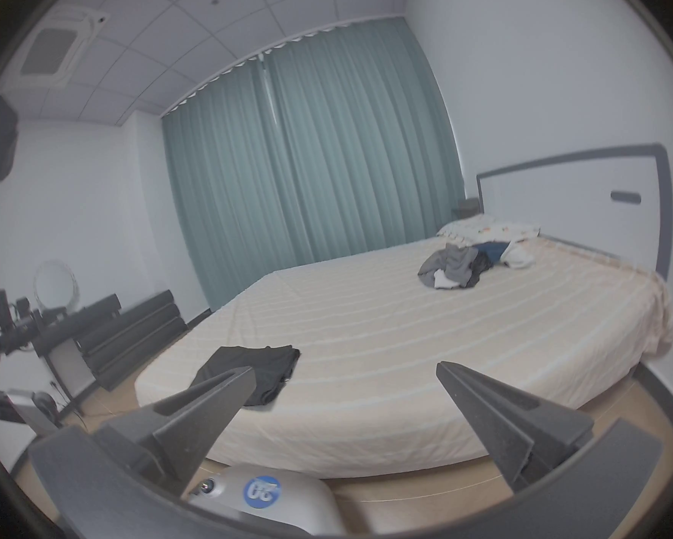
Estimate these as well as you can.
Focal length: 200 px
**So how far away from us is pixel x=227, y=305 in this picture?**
~113.5 centimetres

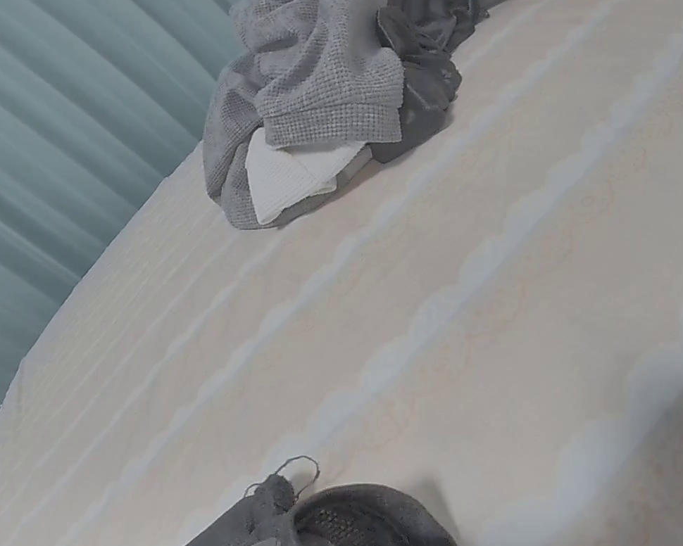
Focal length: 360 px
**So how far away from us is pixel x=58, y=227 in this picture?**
~123.3 centimetres

